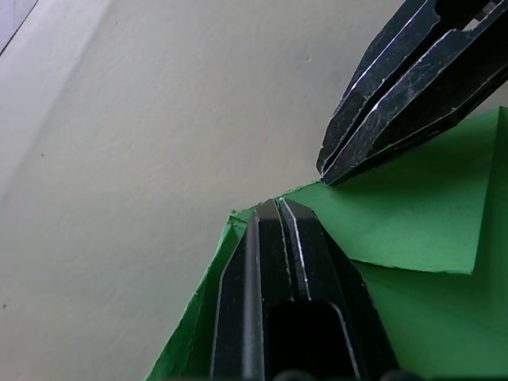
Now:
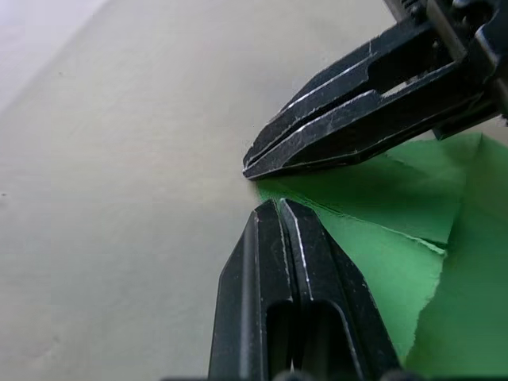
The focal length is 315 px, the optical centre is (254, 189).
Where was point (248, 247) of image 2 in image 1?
on the gripper
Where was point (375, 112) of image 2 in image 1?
moved
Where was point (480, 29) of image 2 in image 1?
out of view
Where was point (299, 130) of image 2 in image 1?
moved
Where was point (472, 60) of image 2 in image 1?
moved
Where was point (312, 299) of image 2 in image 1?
on the gripper
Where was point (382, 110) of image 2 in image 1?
moved
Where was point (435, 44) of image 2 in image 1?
moved
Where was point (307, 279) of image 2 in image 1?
on the gripper
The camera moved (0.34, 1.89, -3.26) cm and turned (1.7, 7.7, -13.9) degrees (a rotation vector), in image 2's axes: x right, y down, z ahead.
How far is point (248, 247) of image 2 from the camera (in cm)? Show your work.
Same point in image 1: it moves with the camera, so can't triangulate
Estimated depth ~ 6.9 cm
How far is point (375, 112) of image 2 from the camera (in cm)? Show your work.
Same point in image 1: it moved, so can't triangulate
Estimated depth ~ 8.3 cm
